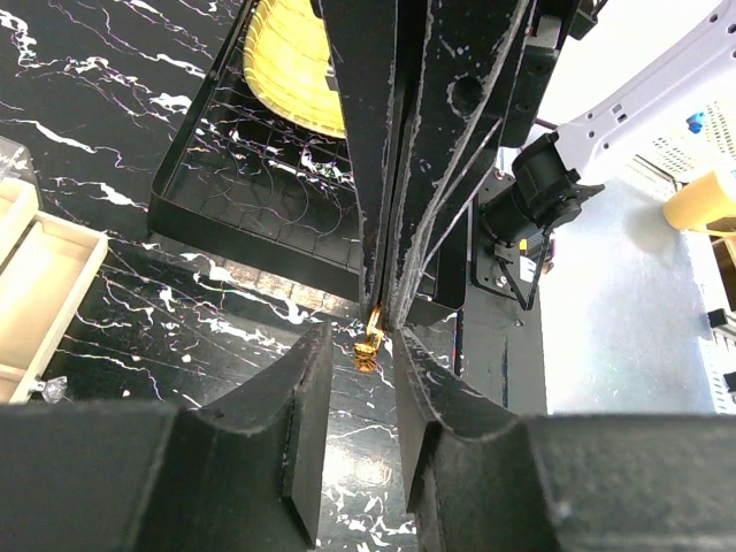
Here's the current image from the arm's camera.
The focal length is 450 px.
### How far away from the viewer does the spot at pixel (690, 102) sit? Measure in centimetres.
36.9 cm.

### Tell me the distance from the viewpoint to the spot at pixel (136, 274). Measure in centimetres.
36.5 cm.

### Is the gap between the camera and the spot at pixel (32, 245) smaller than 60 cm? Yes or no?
Yes.

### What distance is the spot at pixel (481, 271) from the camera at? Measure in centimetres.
53.8 cm.

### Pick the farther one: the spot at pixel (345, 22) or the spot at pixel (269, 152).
The spot at pixel (269, 152).

